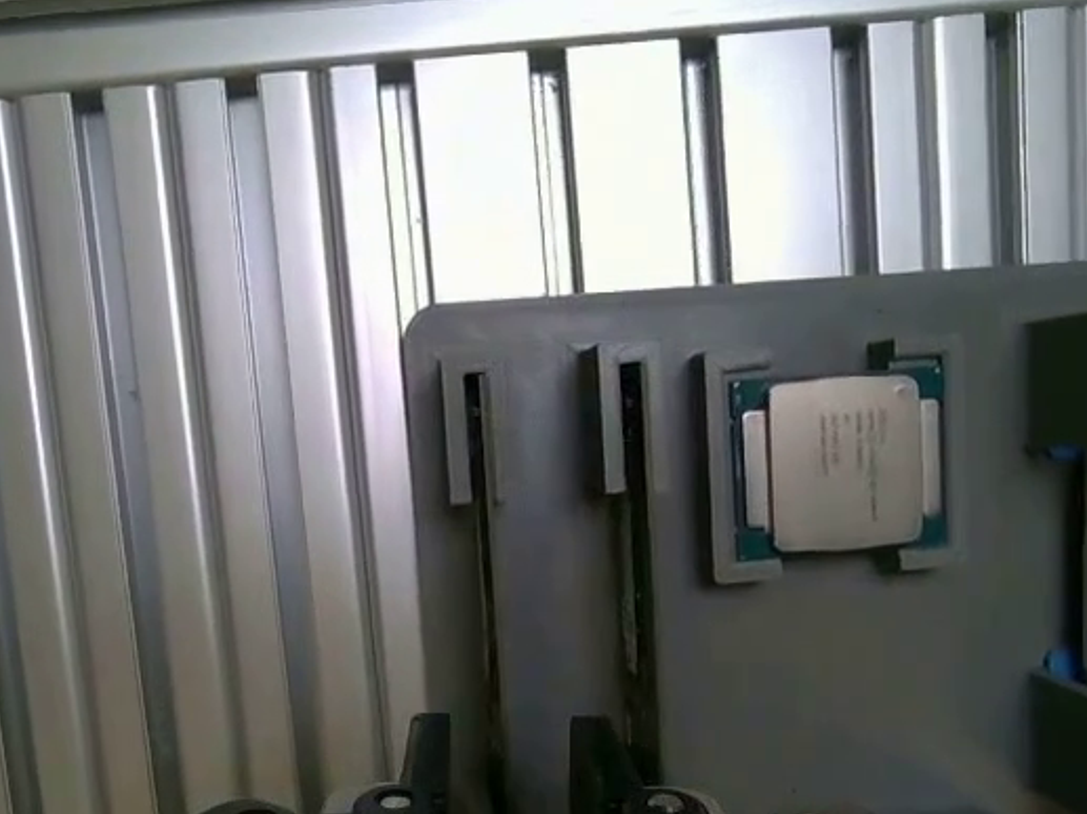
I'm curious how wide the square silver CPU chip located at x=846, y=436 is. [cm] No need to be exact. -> 4 centimeters
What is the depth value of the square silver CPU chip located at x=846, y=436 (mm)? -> 201 millimeters
